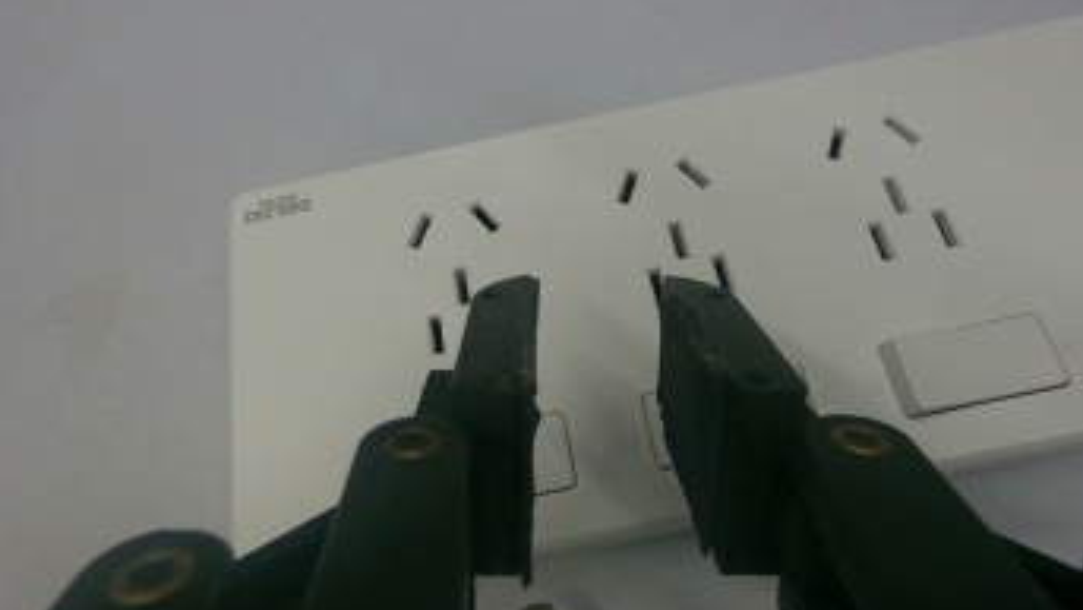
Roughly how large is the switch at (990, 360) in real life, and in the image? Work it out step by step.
True span ≈ 2.9 cm
Edge pixels: (891, 381), (1052, 347)
Apparent span = sqrt((1052 - 891)^2 + (381 - 347)^2) = 165 px
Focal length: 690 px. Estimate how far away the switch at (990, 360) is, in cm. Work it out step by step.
Depth = focal length * true span / apparent span = 690 * 2.9 / 165 = 12.1 cm
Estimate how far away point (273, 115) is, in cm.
19.0
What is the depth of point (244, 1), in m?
0.208
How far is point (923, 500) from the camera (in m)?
0.062
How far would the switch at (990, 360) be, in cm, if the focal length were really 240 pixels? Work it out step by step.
Depth = focal length * true span / apparent span = 240 * 2.9 / 165 = 4.2 cm
